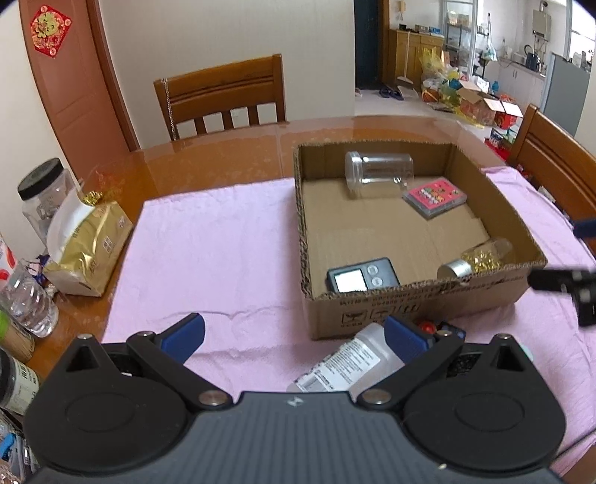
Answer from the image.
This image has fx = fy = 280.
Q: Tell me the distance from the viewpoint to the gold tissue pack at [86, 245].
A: roughly 28.6 cm
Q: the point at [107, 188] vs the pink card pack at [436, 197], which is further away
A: the point at [107, 188]
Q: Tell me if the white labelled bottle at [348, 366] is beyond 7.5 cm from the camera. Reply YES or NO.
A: YES
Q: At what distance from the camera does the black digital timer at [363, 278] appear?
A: roughly 26.5 cm
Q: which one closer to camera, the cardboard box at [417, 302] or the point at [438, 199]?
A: the cardboard box at [417, 302]
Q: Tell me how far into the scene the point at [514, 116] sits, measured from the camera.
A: roughly 222.2 cm
